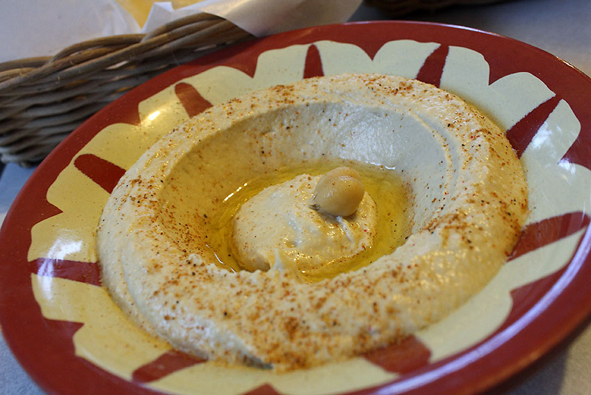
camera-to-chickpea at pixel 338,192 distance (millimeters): 205
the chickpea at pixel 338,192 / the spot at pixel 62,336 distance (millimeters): 81
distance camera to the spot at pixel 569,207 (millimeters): 177
